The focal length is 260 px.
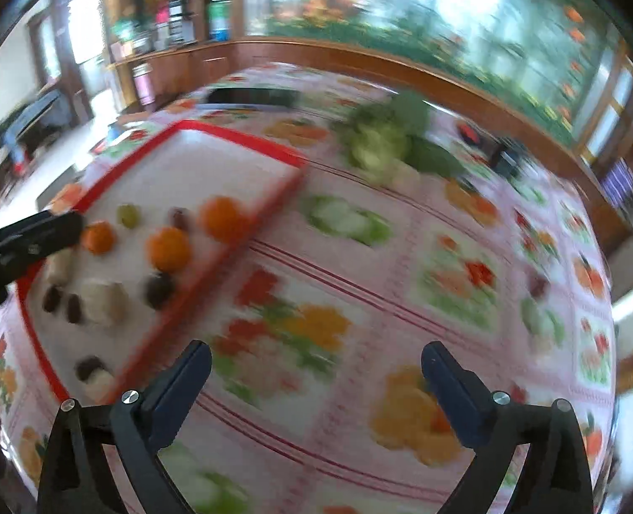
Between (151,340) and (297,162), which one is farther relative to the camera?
(297,162)

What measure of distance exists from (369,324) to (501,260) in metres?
0.174

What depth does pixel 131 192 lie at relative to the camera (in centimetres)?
23.0

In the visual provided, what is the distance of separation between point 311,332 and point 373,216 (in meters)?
0.123

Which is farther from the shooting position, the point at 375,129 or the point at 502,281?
the point at 375,129

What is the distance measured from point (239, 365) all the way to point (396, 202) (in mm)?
207

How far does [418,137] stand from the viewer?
305mm

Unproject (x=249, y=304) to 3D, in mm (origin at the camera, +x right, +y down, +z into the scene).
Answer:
(-48, 34, 179)

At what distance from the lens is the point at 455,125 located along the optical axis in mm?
391

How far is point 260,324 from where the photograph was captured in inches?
6.76

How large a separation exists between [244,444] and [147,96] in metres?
1.571

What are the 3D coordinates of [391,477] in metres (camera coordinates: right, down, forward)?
(0.050, 0.144, 0.118)

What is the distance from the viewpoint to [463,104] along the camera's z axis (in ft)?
2.725

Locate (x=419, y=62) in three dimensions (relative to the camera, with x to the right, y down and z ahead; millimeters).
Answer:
(442, -848, 812)

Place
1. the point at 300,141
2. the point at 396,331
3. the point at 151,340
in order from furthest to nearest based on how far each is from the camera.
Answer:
the point at 300,141, the point at 396,331, the point at 151,340

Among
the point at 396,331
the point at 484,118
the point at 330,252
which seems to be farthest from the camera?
the point at 484,118

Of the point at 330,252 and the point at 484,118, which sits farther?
the point at 484,118

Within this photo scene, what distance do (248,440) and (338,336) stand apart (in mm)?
94

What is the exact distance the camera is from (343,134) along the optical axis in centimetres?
28.6

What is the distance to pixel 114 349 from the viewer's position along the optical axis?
14.3 cm

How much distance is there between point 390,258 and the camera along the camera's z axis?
21.1cm

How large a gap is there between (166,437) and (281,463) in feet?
0.323

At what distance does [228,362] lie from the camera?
0.154 m
